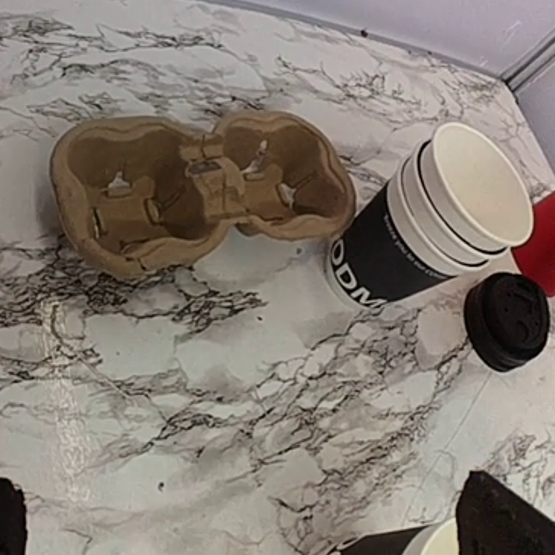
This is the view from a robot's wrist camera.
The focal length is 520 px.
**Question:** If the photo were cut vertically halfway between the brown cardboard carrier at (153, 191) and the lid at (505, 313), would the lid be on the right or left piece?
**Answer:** Right.

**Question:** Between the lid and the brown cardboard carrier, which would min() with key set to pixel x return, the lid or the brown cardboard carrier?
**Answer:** The brown cardboard carrier.

